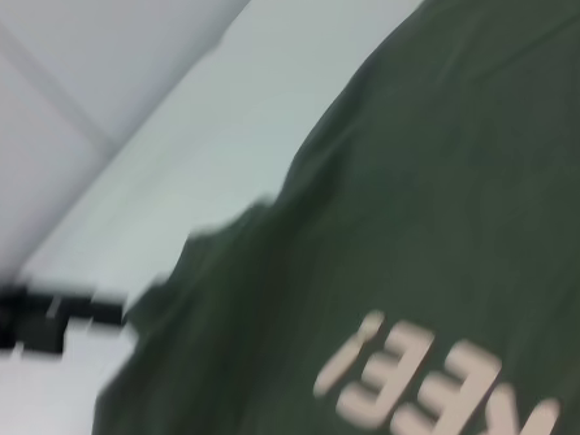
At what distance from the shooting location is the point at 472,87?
20.28 inches

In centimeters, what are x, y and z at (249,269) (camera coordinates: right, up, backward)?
(-2.7, -3.5, -52.3)

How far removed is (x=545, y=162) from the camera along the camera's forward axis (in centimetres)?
43.2

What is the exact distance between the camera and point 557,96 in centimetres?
46.0

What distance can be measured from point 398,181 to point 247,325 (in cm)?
13.1

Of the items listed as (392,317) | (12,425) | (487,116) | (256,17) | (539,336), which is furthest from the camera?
(256,17)

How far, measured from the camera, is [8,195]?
0.794 meters

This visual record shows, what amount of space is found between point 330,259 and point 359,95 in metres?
0.159

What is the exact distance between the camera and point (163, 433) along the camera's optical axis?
18.52 inches

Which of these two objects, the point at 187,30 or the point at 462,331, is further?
the point at 187,30

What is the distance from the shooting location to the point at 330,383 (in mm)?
420

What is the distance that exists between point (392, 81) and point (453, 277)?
0.207m

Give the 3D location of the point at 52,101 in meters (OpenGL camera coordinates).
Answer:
(-0.244, 0.119, -0.807)

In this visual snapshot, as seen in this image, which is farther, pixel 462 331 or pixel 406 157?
pixel 406 157

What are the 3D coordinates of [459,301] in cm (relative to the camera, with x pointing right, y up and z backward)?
(8.6, -4.3, -40.3)

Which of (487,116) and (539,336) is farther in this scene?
(487,116)

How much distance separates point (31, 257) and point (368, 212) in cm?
43.2

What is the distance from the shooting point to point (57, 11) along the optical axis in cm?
79.6

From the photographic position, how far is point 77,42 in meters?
0.812

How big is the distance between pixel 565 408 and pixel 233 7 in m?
0.672

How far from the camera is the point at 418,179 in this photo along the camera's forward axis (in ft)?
1.597

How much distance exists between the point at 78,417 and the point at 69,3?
0.444 meters

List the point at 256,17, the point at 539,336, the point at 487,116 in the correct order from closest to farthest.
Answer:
the point at 539,336
the point at 487,116
the point at 256,17
